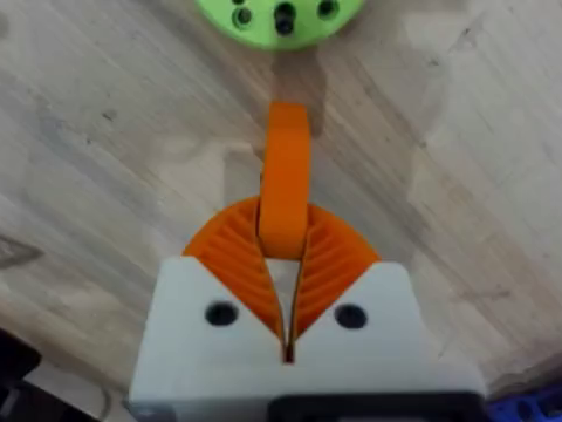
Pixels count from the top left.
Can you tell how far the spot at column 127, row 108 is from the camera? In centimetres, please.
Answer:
23.5
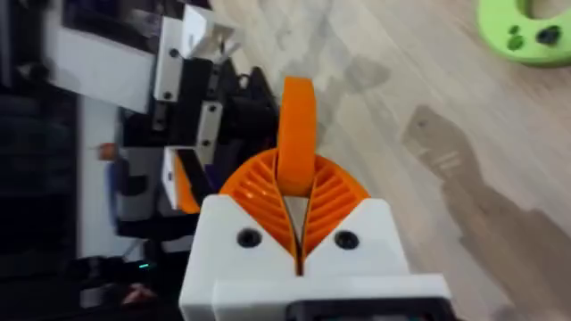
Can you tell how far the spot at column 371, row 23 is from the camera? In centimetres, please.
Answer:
34.6
